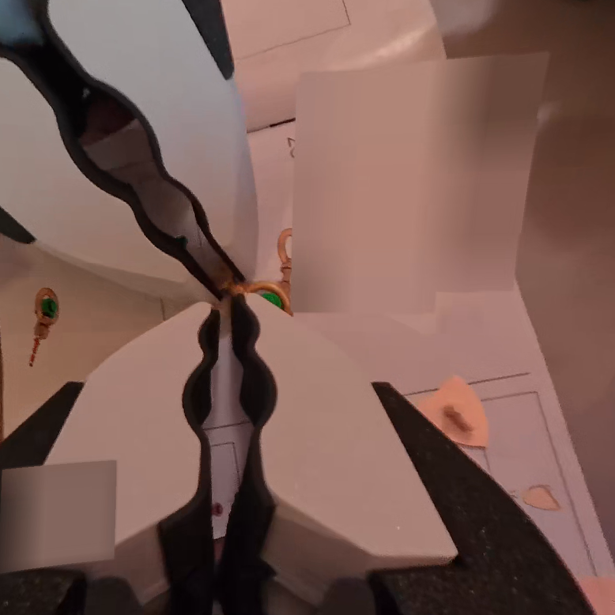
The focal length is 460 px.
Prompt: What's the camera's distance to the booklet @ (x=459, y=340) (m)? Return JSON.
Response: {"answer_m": 0.144}

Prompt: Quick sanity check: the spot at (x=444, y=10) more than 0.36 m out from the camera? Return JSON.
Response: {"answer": false}

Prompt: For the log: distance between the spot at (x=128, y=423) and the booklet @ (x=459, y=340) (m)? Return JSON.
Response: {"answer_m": 0.100}

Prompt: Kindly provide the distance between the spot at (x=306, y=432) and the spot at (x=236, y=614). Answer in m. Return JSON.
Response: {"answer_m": 0.077}

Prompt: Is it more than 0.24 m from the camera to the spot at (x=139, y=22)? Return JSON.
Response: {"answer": false}

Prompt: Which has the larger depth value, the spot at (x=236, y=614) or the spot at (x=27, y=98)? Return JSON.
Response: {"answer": "spot at (x=236, y=614)"}

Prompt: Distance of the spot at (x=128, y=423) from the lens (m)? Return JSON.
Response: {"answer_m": 0.078}

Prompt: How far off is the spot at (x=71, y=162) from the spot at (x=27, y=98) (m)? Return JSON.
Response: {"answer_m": 0.015}

